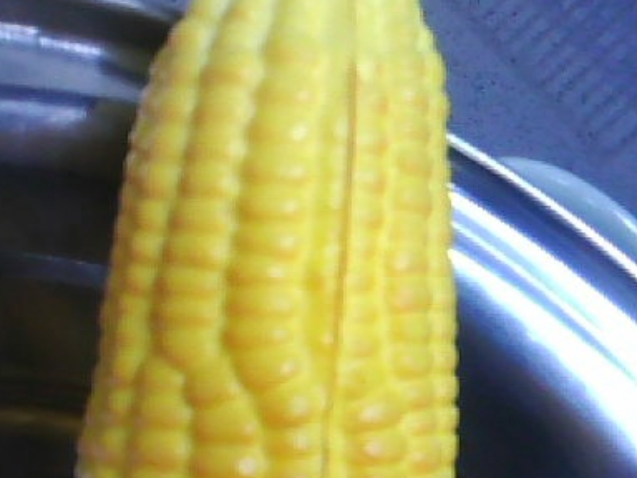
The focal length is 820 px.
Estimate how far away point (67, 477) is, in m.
0.156
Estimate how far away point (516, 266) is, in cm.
13.3
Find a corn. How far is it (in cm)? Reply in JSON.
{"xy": [269, 438], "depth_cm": 8.3}
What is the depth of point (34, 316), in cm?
14.4
